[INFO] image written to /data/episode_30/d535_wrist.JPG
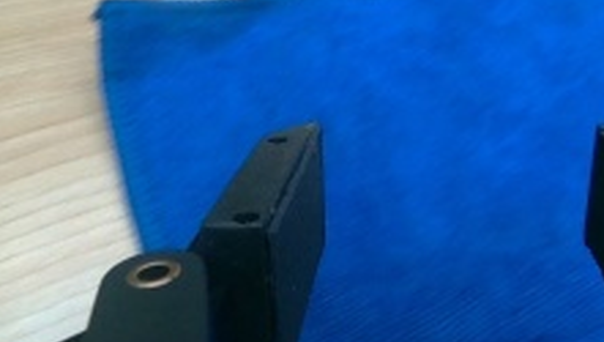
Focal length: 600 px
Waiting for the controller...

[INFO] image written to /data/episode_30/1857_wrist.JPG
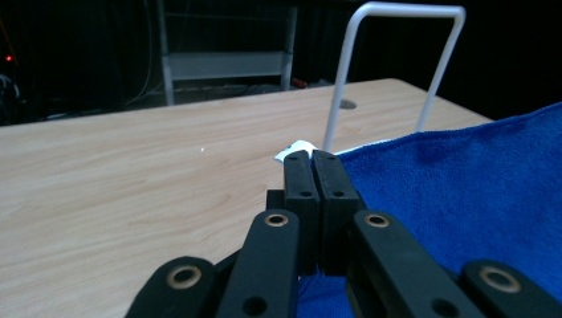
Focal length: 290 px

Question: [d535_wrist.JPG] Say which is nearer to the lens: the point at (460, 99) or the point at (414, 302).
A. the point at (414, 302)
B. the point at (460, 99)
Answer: A

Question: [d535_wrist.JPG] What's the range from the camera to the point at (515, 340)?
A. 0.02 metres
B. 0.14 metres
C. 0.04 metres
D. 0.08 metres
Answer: B

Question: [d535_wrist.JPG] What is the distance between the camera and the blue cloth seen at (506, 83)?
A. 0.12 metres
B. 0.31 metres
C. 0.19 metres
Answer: C

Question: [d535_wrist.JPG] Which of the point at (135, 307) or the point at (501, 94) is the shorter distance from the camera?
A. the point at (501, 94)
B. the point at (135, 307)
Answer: B

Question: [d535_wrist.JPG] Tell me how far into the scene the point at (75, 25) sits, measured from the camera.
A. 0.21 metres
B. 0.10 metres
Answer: A

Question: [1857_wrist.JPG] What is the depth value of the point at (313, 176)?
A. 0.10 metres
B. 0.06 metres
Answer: A

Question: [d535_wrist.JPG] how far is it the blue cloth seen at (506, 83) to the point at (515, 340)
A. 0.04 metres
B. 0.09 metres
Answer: B

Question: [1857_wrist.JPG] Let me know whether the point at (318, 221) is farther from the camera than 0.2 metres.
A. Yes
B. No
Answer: B

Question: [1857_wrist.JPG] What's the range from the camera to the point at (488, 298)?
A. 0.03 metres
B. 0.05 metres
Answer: B

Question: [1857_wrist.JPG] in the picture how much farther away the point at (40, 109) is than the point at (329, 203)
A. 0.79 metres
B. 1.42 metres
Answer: B

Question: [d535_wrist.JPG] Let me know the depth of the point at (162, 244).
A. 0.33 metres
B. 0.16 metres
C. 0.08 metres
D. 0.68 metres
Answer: B

